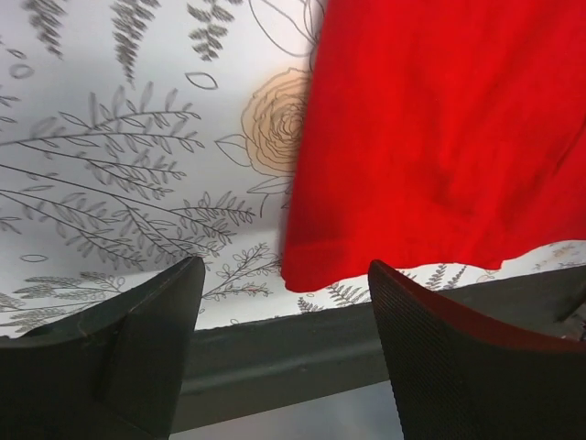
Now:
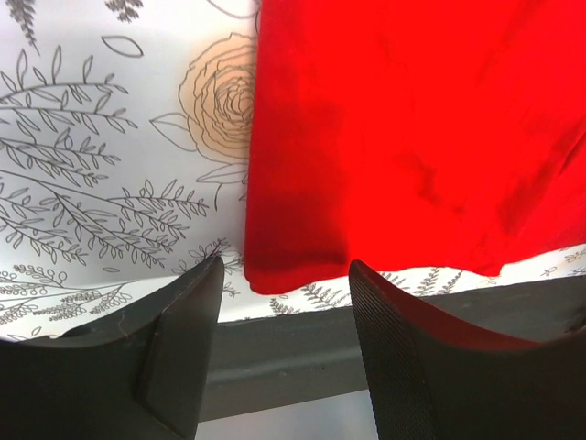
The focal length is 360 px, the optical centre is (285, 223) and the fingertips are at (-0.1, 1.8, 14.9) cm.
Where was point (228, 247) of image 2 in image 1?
[267, 250]
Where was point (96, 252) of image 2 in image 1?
[153, 258]
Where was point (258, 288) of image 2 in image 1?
[293, 287]
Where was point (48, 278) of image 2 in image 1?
[108, 283]
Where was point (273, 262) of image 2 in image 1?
[306, 263]
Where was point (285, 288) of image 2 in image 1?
[315, 286]
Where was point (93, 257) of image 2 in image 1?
[150, 262]
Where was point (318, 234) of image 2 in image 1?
[346, 236]
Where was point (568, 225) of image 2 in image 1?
[556, 222]
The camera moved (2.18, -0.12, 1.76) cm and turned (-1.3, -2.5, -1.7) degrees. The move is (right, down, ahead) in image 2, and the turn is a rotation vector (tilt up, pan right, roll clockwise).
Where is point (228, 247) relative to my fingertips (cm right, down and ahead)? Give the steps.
Match in image 1: (267, 250)
Lens distortion: small
Without the rotation = (267, 250) rotated by (1.3, 2.5, 1.7) degrees = (282, 241)
Shift in x = 282 - 228 = 54 px
Pixels from centre = 282 - 285 = -3 px
Depth = (focal length × move right - pixels from centre × move ahead) / shift = (360 × 2.18 - (-3) × 1.76) / 54 = (784.8 - (-5.28)) / 54 = 790.08 / 54 = 14.6 cm
Right of the camera = (x - centre x) × depth / focal length = (228 - 285) × 14.6 / 360 = -2.3 cm
Down from the camera = (y - centre y) × depth / focal length = (247 - 223) × 14.6 / 360 = 1.0 cm
From the fingertips = (right, down, depth) - fingertips = (-2.3, 1.0, 14.6) - (-0.1, 1.8, 14.9) = (-2.2, -0.8, -0.3) cm
Between the fingers? maybe
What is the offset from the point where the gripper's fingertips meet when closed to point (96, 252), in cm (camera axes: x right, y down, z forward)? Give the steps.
Match in image 1: (153, 258)
Lens distortion: small
Without the rotation = (153, 258) rotated by (1.3, 2.5, 1.7) degrees = (170, 246)
Shift in x = 170 - 96 = 74 px
Pixels from centre = 170 - 285 = -115 px
Depth = (focal length × move right - pixels from centre × move ahead) / shift = (360 × 2.18 - (-115) × 1.76) / 74 = (784.8 - (-202.4)) / 74 = 987.2 / 74 = 13.3 cm
Right of the camera = (x - centre x) × depth / focal length = (96 - 285) × 13.3 / 360 = -7.0 cm
Down from the camera = (y - centre y) × depth / focal length = (252 - 223) × 13.3 / 360 = 1.1 cm
From the fingertips = (right, down, depth) - fingertips = (-7.0, 1.1, 13.3) - (-0.1, 1.8, 14.9) = (-6.9, -0.7, -1.6) cm
Between the fingers? no
